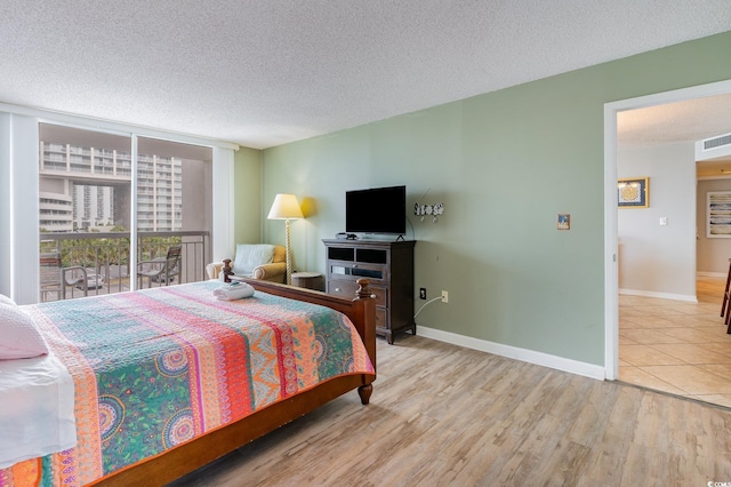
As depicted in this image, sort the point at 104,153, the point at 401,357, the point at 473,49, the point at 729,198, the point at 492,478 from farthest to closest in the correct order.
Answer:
the point at 729,198, the point at 104,153, the point at 401,357, the point at 473,49, the point at 492,478

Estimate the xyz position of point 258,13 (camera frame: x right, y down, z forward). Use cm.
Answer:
(-60, -130, 202)

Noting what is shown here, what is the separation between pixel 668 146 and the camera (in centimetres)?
539

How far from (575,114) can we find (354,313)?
2.31m

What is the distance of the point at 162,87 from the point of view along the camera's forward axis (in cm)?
307

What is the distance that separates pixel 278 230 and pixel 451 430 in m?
4.04

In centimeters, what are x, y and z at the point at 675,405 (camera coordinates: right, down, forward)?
(198, 103, 227)

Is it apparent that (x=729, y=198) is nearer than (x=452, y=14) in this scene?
No

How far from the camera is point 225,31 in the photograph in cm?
221

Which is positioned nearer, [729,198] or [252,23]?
[252,23]

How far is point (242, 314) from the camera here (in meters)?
2.11

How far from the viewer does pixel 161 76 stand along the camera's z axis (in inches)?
111

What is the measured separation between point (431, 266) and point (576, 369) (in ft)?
4.97

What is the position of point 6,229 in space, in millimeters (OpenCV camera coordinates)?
(-3561, -142, 3529)

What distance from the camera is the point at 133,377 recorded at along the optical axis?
1.38 m

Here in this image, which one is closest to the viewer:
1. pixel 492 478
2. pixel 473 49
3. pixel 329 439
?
pixel 492 478

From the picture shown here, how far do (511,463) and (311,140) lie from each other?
4.26m

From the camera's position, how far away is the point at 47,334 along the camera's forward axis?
1.78 m

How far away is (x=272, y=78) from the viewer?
114 inches

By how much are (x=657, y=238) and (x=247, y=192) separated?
6392 millimetres

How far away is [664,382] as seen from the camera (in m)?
2.58

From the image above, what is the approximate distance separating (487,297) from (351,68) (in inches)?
90.0

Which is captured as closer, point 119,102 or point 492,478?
point 492,478
